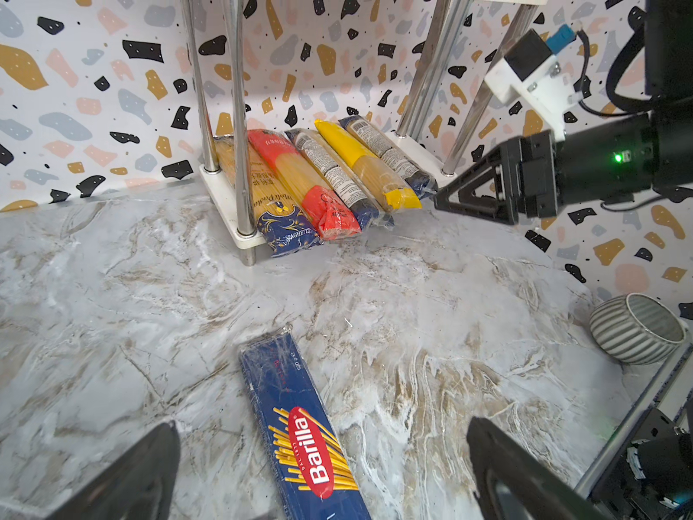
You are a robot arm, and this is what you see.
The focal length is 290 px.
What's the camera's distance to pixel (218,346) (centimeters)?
approximately 37.4 cm

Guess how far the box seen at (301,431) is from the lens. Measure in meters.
approximately 0.299 m

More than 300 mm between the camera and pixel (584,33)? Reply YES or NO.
YES

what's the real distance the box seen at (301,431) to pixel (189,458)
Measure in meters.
approximately 0.124 m

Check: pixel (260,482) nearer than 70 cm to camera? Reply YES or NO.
YES

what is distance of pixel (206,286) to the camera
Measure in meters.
approximately 0.428 m

